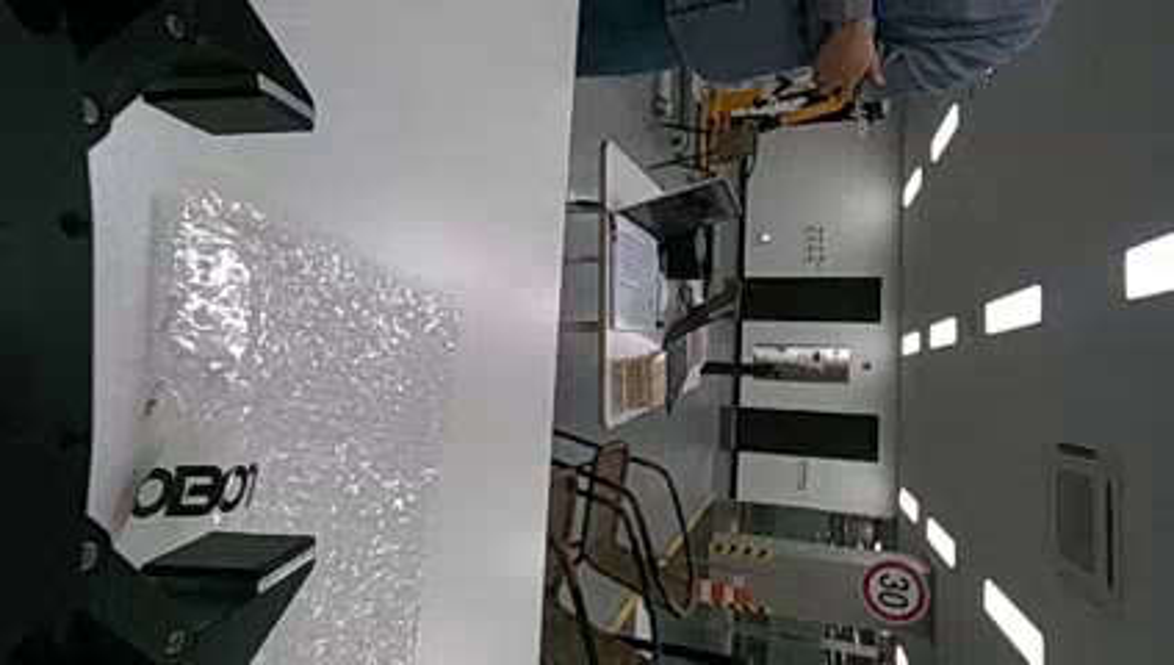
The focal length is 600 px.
Which way does the bubble wrap at (303, 353) have to go in the picture to reach the printed sign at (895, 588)? Up or down?
=> down
To bring the bubble wrap at (303, 353) to the printed sign, is the motion to the right or to the left in the image?
=> right
With an aperture of 90 centimetres, is the gripper too narrow for the printed sign? Answer yes or no.
=> no
With respect to the camera, is the printed sign moved farther or closer when it's brought to the bubble wrap at (303, 353)?
=> closer
